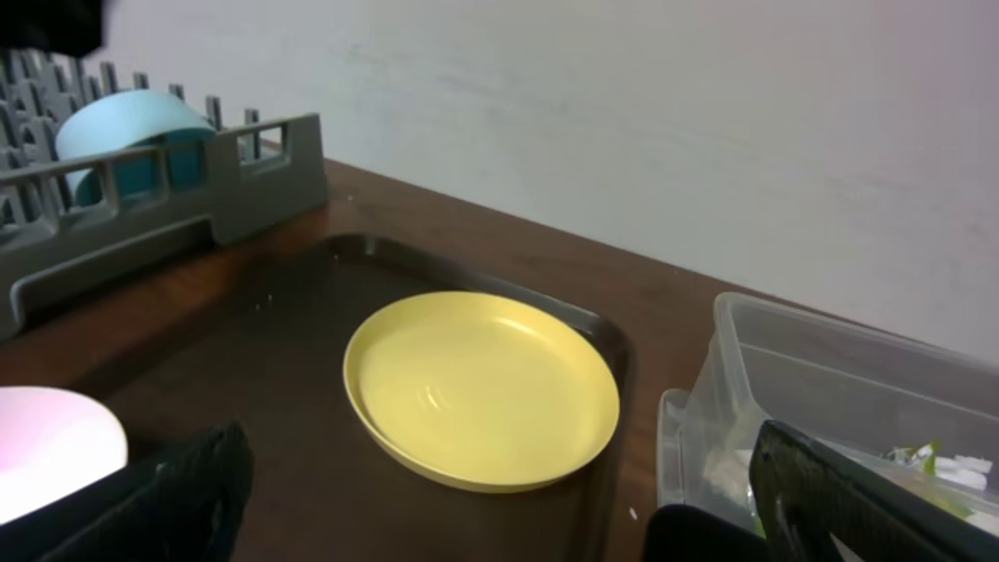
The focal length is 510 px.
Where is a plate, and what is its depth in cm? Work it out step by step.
Pixel: (479, 383)
Endpoints: (347, 354), (612, 430)
Apparent size = sqrt((612 - 347)^2 + (430 - 354)^2) = 276 px
Physical size: about 18.0 cm
Distance = focal length * physical size / apparent size = 510 * 18.0 / 276 = 33.3 cm
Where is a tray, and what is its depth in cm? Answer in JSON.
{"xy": [341, 506], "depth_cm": 26.0}
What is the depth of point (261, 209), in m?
0.483
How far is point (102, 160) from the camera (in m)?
0.339
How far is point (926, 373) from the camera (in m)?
0.317
